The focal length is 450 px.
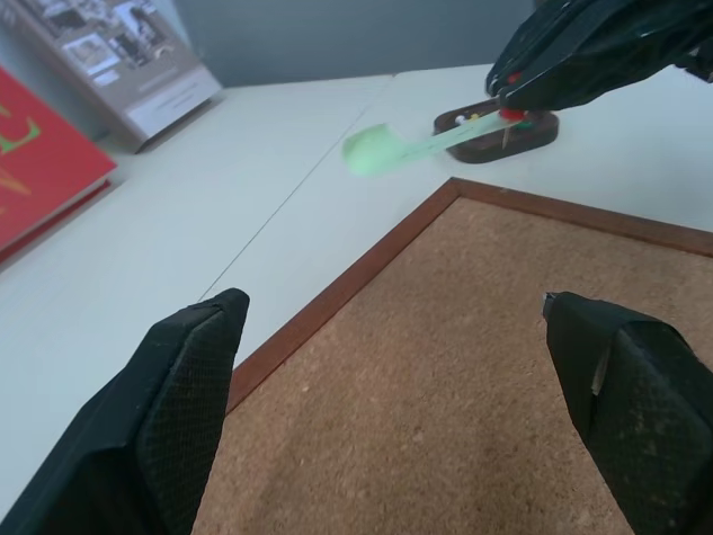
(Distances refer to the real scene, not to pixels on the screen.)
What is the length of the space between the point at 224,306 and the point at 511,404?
0.443ft

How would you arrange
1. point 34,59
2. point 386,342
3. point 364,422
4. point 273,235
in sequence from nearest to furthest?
point 364,422 → point 386,342 → point 273,235 → point 34,59

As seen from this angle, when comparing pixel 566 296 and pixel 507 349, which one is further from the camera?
pixel 507 349

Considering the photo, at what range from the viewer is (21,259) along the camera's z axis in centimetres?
39.7

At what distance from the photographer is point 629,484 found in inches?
2.79

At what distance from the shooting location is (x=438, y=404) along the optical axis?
186 millimetres

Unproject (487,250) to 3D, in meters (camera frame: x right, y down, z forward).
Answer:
(0.075, -0.010, 0.255)

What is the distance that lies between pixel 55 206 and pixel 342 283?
32.5 centimetres

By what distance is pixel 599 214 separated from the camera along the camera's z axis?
25.4 cm

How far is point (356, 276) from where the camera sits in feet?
0.85

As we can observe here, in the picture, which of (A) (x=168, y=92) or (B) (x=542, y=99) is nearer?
(B) (x=542, y=99)

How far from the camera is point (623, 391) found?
71mm

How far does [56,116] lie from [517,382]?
494mm

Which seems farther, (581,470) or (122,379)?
(581,470)

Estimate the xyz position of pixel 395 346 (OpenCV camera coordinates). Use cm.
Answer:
(1.9, 3.8, 21.5)

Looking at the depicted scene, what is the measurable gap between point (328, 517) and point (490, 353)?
9.7 cm

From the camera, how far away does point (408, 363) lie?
0.21m

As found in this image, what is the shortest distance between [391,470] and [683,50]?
0.17 meters

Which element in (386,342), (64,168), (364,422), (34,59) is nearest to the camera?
(364,422)

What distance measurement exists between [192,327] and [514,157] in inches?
12.99

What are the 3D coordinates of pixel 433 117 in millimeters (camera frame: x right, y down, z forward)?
(77, -150, 445)

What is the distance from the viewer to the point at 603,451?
77 millimetres

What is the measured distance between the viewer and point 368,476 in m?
0.17
